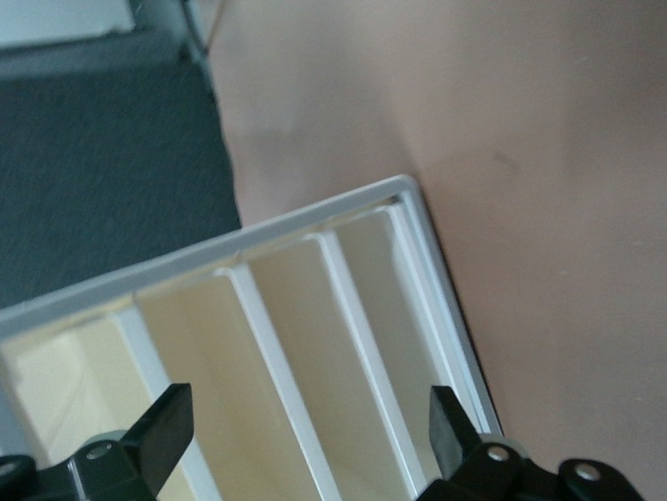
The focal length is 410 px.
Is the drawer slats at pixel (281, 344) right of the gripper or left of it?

left

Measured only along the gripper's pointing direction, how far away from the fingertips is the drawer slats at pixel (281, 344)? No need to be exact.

About 108mm along the axis.

